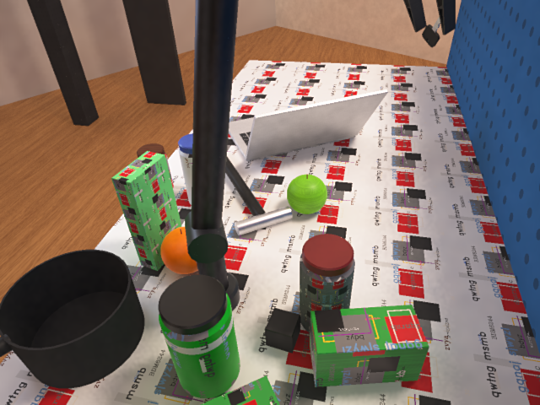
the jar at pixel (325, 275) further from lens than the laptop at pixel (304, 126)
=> no
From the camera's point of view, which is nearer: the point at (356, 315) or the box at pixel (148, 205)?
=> the point at (356, 315)
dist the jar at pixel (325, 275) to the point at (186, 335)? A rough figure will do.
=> about 18cm
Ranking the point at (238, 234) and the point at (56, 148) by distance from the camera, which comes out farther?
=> the point at (56, 148)
